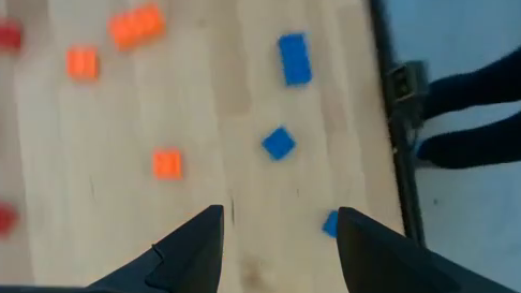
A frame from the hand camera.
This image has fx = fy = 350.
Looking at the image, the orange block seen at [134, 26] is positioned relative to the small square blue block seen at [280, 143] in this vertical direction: up.
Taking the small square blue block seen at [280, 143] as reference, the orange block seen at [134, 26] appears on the left side in the photo.
